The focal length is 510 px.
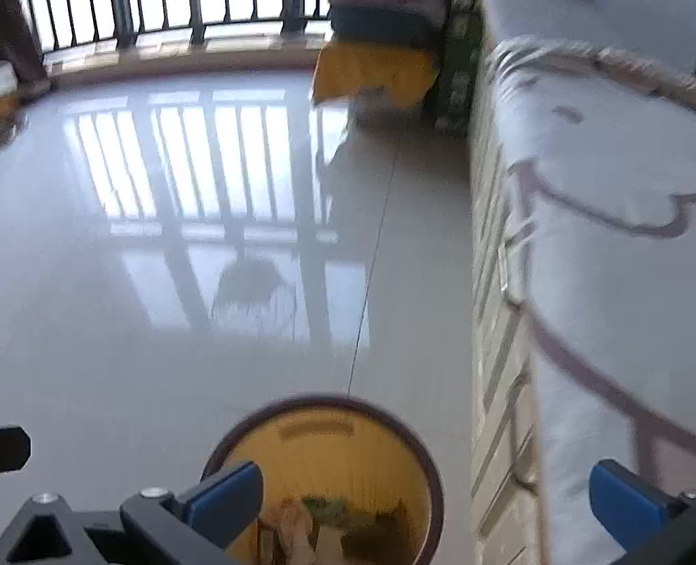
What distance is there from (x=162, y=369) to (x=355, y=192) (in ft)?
2.172

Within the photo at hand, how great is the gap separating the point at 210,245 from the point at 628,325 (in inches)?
41.49

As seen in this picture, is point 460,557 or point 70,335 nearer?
point 460,557

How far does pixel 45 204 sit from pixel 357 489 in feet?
4.342

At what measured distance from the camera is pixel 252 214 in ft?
4.099

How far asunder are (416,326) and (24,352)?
86.4 cm

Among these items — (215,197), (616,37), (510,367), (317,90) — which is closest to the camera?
(510,367)

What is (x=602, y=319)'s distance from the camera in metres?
0.235

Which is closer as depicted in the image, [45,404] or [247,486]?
[247,486]

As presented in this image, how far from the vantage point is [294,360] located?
91.7 centimetres

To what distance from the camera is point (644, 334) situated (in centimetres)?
22.6

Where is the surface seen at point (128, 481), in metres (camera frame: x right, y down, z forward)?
(-0.381, 0.315, 0.747)

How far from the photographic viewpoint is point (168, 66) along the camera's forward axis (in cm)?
204.2

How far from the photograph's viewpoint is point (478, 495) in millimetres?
571

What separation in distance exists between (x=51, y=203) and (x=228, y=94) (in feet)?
2.570

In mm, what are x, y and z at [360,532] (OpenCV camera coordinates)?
(8, 308, 577)

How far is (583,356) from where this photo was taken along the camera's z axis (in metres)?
0.219

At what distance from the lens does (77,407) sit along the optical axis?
85.4cm

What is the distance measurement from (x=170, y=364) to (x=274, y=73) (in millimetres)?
1465

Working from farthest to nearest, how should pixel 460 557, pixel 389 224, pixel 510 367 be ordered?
pixel 389 224 → pixel 460 557 → pixel 510 367

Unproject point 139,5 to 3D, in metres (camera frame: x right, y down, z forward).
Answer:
(-0.990, -1.271, 1.926)

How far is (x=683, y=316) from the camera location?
235 millimetres

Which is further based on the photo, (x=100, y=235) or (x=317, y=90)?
(x=317, y=90)
